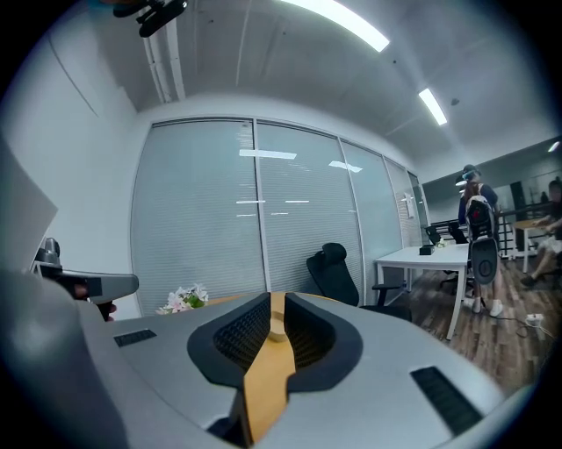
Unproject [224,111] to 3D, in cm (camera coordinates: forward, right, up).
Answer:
(103.9, -57.5, 117.6)

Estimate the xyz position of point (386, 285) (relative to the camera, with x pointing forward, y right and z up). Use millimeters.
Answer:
(870, 872, -482)

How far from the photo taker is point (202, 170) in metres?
0.936

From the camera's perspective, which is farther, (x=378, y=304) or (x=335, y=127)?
(x=335, y=127)

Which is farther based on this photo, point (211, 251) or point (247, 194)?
point (247, 194)

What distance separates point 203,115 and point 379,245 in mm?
2454

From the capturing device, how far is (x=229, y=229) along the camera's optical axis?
3.161 feet

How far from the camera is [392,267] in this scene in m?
1.516

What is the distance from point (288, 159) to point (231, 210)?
728 millimetres

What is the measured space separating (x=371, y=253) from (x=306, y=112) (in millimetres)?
1936

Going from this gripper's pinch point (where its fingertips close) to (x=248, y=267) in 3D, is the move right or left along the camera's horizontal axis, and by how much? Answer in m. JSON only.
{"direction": "left", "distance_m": 0.237}

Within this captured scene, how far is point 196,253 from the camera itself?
865 millimetres

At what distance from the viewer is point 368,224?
142.4 cm

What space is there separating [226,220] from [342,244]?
3.644 feet

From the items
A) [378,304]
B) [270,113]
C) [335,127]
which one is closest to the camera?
[378,304]

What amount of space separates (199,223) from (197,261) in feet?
0.935

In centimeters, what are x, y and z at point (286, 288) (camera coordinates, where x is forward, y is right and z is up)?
(104.1, 4.8, -51.4)

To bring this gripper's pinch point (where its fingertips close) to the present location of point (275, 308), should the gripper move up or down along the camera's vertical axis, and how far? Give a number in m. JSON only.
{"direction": "down", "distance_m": 0.382}

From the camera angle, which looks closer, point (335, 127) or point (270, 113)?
point (270, 113)

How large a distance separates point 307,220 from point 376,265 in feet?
3.624

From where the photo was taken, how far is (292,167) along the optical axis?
1195mm

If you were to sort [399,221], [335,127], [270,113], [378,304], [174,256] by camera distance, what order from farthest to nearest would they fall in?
[399,221] → [335,127] → [270,113] → [378,304] → [174,256]

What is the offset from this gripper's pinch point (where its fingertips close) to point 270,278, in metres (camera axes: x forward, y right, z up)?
(0.905, -0.079, -0.356)

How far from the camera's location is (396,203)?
173.9 cm

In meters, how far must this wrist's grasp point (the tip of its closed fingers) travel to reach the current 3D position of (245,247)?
0.925

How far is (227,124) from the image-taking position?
104.2 centimetres

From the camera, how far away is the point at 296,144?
1247 millimetres
